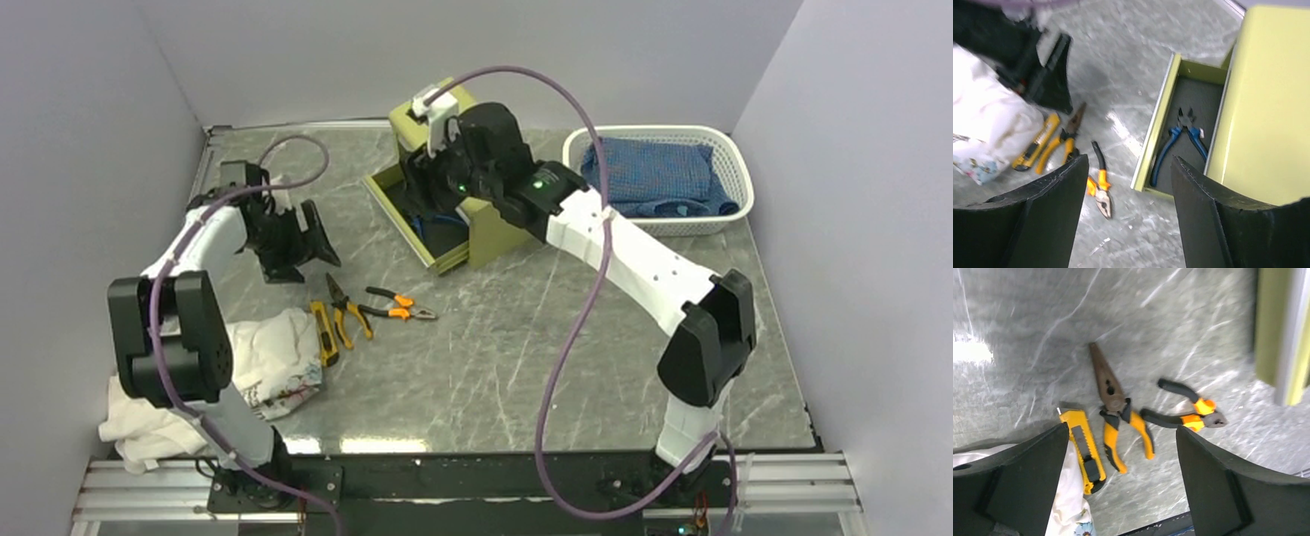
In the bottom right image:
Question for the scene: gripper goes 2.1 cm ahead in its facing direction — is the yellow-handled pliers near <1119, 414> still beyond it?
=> yes
